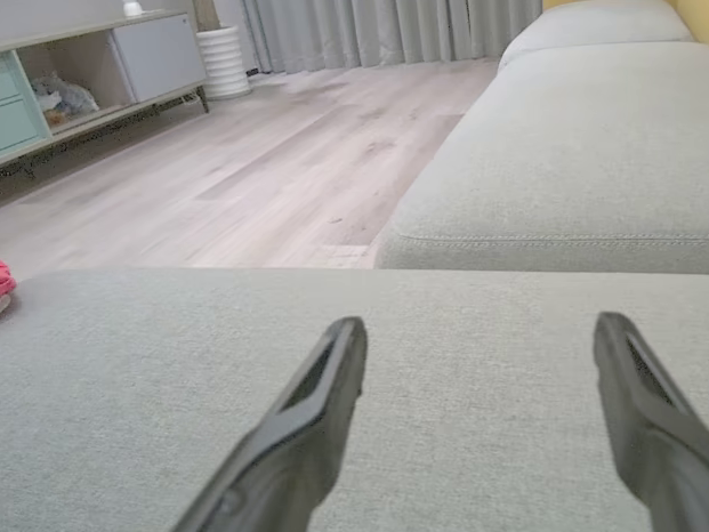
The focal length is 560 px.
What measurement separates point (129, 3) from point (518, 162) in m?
2.871

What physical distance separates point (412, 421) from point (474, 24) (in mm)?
3689

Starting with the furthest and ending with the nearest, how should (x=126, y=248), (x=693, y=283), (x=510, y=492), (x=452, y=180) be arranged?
(x=126, y=248) → (x=452, y=180) → (x=693, y=283) → (x=510, y=492)

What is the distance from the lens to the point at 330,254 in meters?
1.410

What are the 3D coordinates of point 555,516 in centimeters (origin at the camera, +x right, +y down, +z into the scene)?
(8.5, 10.8, 22.7)

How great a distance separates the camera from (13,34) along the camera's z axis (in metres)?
2.644

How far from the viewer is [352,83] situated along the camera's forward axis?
339.1 cm

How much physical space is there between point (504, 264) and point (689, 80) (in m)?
0.644

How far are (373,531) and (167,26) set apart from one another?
122.27 inches

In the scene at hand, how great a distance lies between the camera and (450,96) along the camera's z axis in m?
2.734

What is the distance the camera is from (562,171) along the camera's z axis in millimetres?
634

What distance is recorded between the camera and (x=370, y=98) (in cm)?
296.5

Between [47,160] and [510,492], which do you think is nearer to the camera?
[510,492]

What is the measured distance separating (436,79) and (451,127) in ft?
3.393

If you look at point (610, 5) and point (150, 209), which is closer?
point (150, 209)

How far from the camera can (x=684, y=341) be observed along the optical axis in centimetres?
30.7

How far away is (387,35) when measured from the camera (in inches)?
149.03

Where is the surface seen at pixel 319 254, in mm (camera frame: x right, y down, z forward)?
(-81, -28, 1423)

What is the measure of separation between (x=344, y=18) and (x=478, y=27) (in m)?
0.900

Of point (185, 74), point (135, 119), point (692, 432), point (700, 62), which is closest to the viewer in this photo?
point (692, 432)

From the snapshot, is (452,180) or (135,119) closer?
(452,180)

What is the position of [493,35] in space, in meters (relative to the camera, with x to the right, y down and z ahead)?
(0.876, -1.461, 3.513)

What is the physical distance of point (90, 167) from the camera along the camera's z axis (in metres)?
2.594
